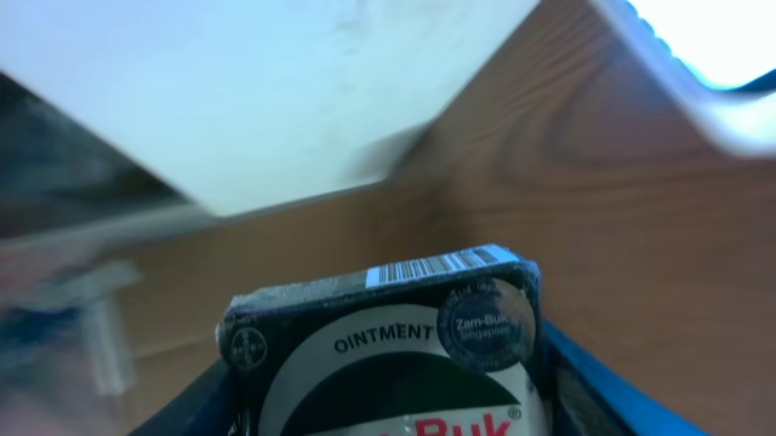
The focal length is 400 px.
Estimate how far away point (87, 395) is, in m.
0.733
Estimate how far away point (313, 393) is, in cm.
6.9
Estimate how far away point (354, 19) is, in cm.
25.1
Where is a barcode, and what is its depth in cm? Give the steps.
Location: (489, 254)
Opposite edges: (366, 278), (508, 251)
Size in pixels = sqrt((508 - 366)^2 + (278 - 251)^2) = 145 px
True size ≈ 2.8 cm
Depth = focal length * true size / size in pixels = 400 * 2.8 / 145 = 7.7 cm
